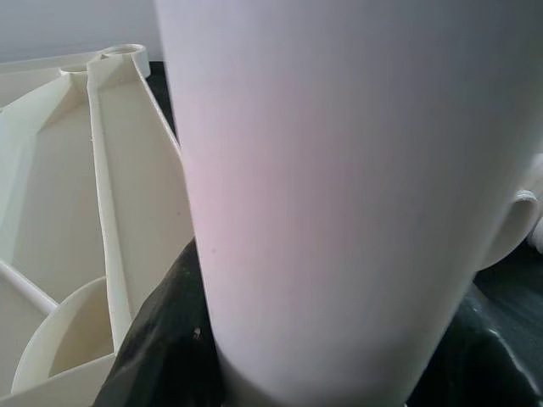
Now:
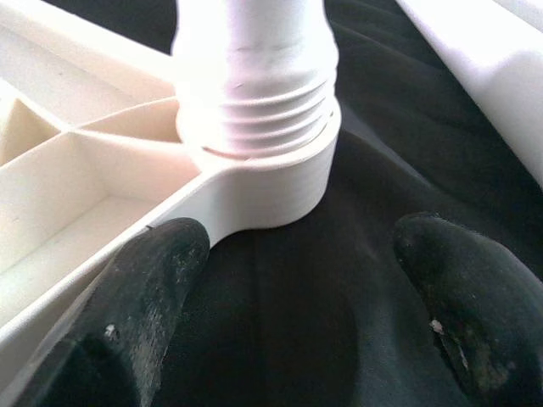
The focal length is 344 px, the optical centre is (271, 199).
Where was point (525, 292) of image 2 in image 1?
on the gripper
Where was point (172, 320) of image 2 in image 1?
on the gripper
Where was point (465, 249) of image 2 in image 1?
on the gripper
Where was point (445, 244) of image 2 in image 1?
on the gripper
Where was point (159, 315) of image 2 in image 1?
on the gripper
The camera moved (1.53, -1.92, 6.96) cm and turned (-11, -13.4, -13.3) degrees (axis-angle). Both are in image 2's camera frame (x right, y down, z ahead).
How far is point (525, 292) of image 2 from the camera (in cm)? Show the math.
In image 1: it moves with the camera, so can't triangulate
Depth by eye ~ 6.0 cm
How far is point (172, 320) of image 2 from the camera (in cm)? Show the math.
In image 1: it moves with the camera, so can't triangulate
Depth by eye ~ 7.6 cm
